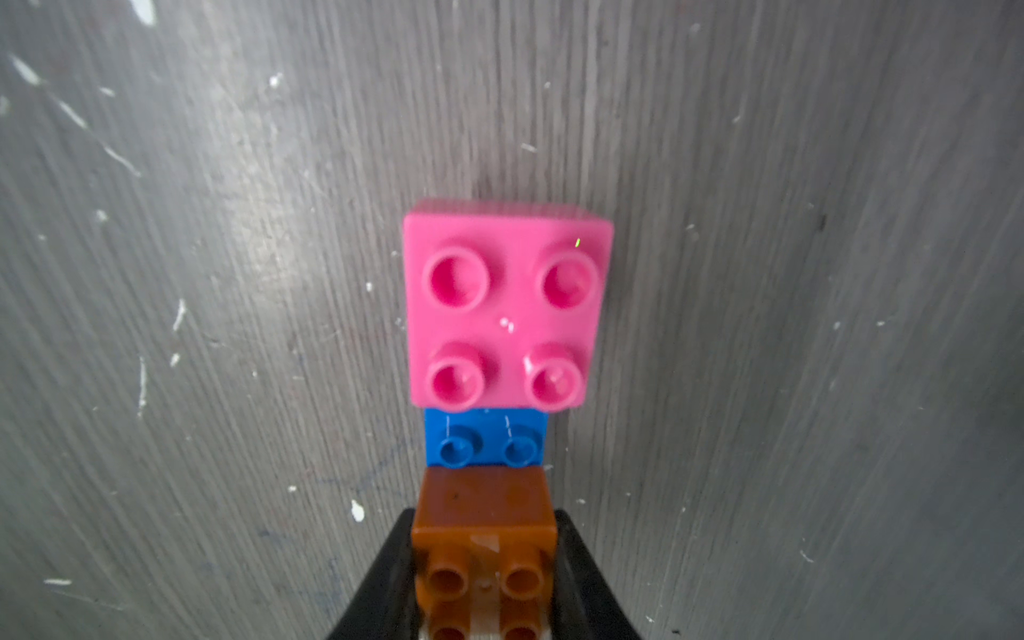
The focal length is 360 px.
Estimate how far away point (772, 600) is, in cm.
16.0
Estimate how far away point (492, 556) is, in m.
0.075
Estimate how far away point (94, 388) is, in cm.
10.1
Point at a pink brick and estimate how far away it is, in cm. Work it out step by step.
Location: (506, 268)
Opposite edges: (407, 304), (599, 311)
Size in pixels = sqrt((599 - 407)**2 + (311 - 304)**2) = 192 px
True size ~ 3.1 cm
Distance = focal length * true size / size in pixels = 360 * 3.1 / 192 = 5.8 cm
